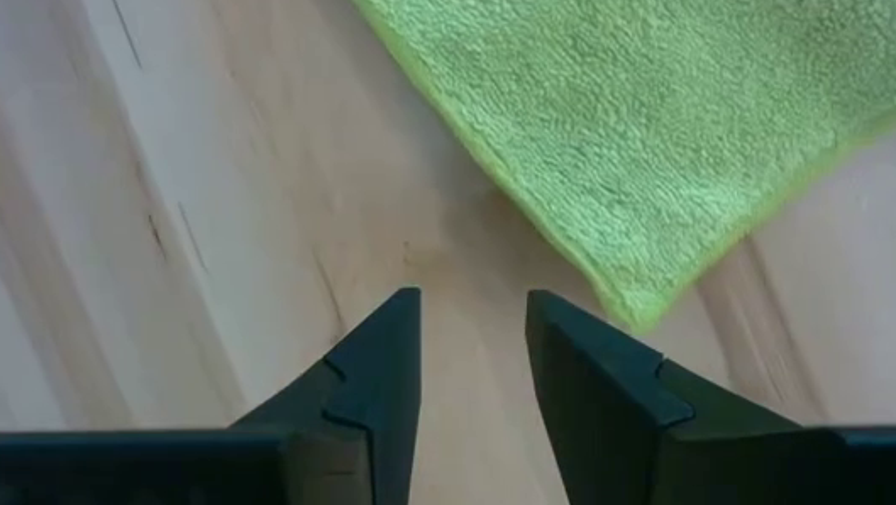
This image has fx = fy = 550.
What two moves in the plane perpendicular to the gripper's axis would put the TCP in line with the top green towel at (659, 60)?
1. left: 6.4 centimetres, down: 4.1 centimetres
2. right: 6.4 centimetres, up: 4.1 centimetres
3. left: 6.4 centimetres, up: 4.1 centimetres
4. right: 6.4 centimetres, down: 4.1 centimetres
2.
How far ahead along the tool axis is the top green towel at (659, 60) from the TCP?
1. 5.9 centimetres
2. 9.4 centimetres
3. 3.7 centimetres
2.
